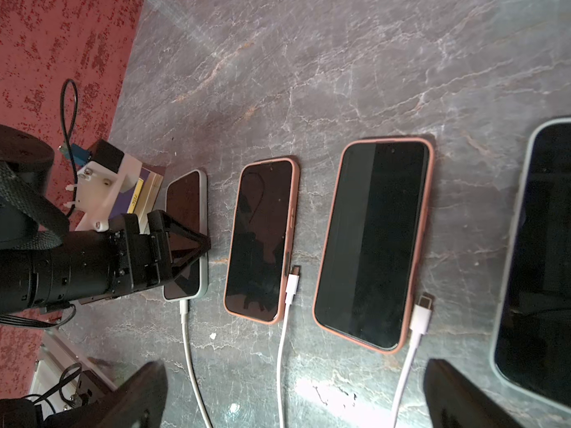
The phone at (x=382, y=191) measures eight centimetres across.
Along its longest axis, the phone at (x=382, y=191) measures fifteen centimetres.
